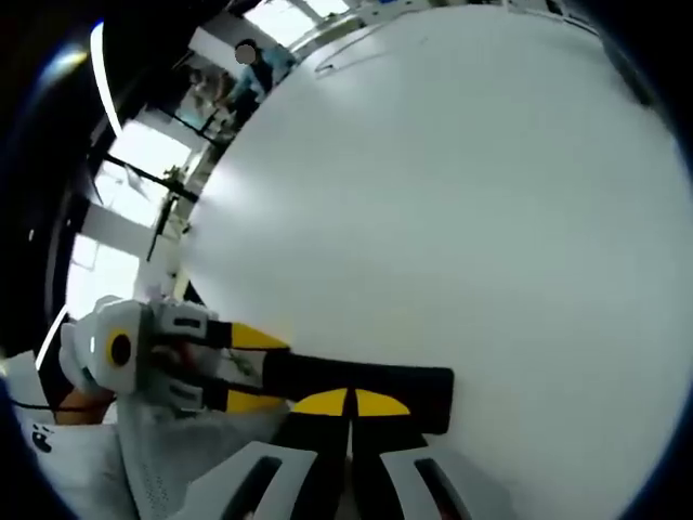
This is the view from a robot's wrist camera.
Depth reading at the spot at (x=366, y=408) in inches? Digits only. 3.3
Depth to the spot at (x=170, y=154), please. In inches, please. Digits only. 91.7
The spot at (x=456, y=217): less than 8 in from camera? yes
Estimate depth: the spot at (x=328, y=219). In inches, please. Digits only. 7.9
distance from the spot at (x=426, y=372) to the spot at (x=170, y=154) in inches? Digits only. 160.7
